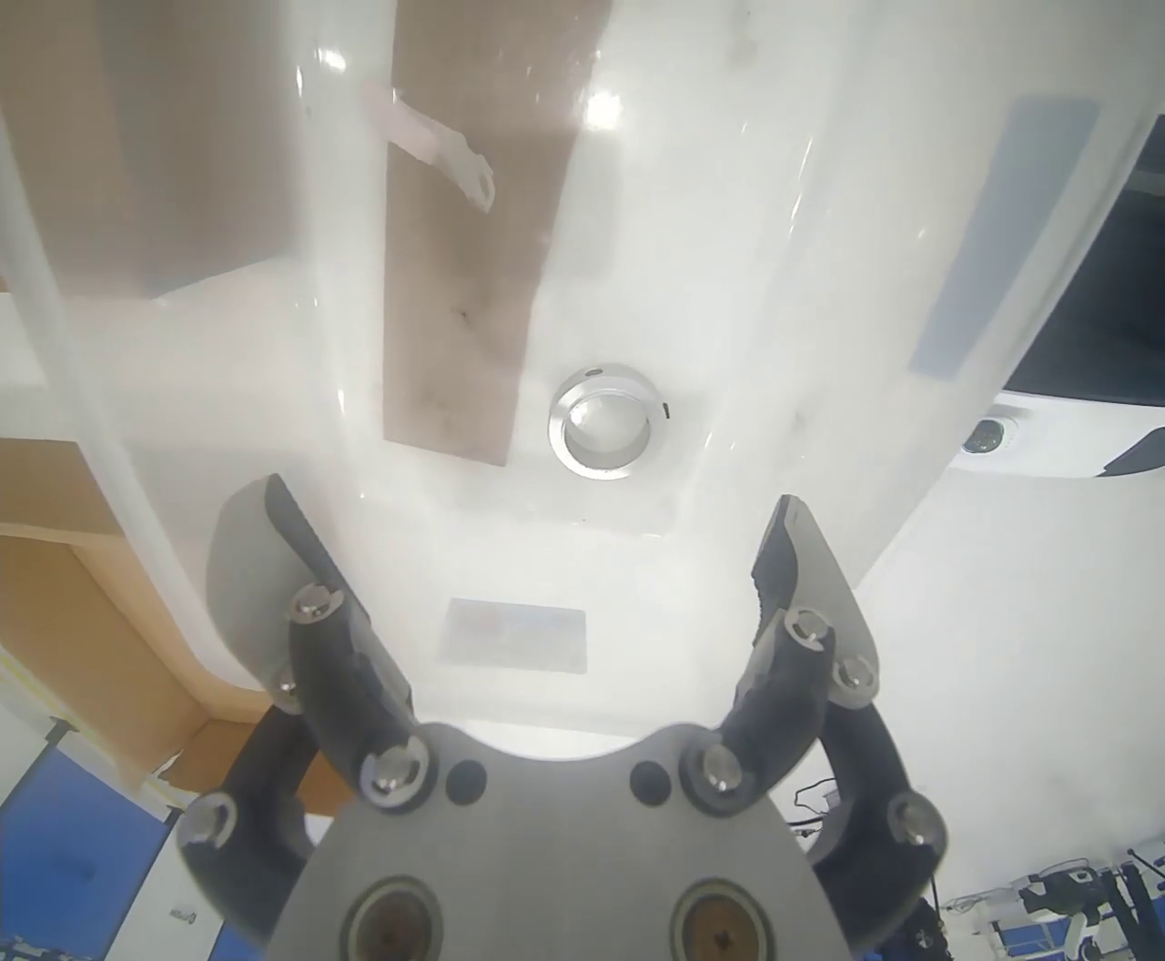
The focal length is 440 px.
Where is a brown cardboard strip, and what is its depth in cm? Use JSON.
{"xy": [472, 271], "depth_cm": 16.2}
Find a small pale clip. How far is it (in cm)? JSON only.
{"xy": [445, 161], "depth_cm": 14.2}
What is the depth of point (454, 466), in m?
0.213
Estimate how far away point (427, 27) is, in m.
0.122
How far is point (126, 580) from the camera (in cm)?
28.9
